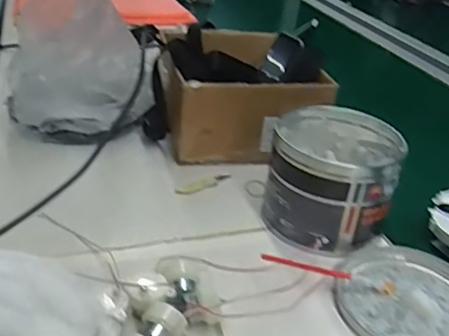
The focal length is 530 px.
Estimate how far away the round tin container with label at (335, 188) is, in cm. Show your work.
Opposite edges: (332, 105), (332, 254)
True size ≈ 15.5 cm
Size in pixels = 254 − 105 = 149 px
Distance from the camera = focal length × true size / size in pixels = 530 × 15.5 / 149 = 55.1 cm
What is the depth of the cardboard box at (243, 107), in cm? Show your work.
Opposite edges: (162, 95), (336, 95)
True size ≈ 23.5 cm
Size in pixels = 336 − 162 = 174 px
Distance from the camera = focal length × true size / size in pixels = 530 × 23.5 / 174 = 71.6 cm
